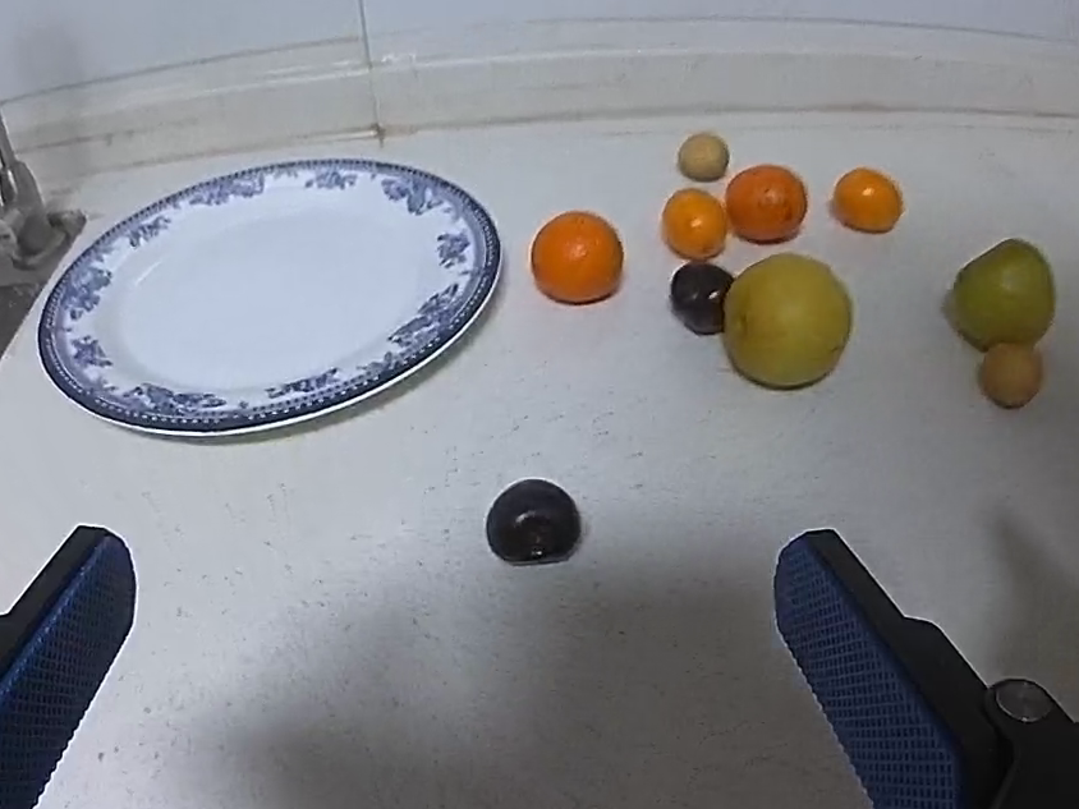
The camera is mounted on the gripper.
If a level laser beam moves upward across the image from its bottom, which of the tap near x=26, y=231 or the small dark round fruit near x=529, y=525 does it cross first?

the small dark round fruit

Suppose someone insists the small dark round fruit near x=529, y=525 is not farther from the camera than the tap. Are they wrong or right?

right

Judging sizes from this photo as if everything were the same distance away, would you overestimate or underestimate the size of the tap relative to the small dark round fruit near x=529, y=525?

underestimate

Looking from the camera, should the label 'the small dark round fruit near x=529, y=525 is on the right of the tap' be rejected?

no

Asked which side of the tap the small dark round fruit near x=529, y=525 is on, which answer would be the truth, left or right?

right

